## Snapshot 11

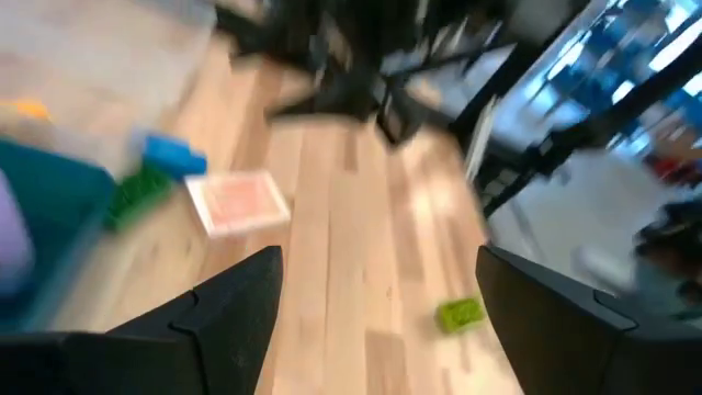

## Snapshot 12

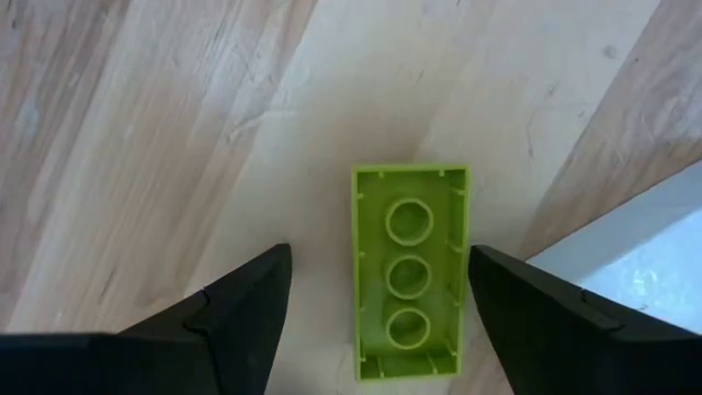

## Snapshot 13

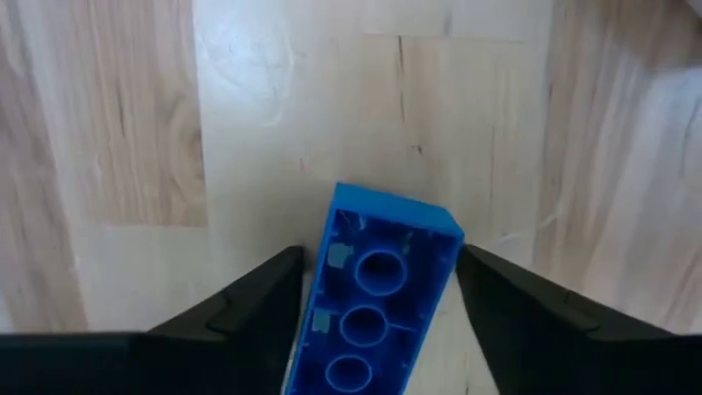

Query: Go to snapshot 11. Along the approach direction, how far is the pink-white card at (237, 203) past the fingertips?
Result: around 24.0 centimetres
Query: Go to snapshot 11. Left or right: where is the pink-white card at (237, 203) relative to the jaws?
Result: left
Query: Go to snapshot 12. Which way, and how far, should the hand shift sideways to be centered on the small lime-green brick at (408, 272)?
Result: right by 0.5 centimetres
